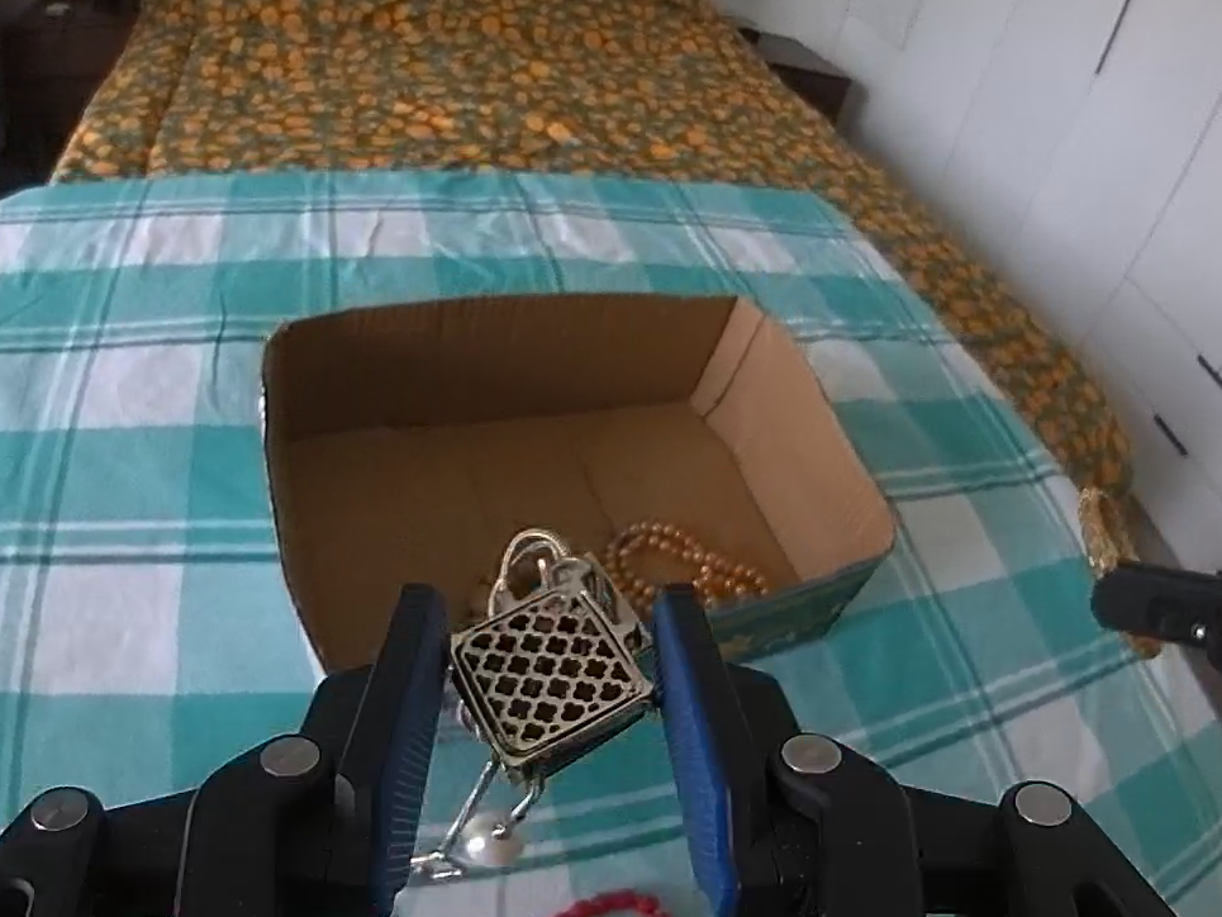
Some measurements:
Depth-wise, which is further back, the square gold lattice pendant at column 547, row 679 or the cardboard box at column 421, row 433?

cardboard box

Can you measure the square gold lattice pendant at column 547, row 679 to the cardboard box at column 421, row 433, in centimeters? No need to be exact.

37

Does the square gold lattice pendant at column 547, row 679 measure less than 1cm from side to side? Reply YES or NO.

NO

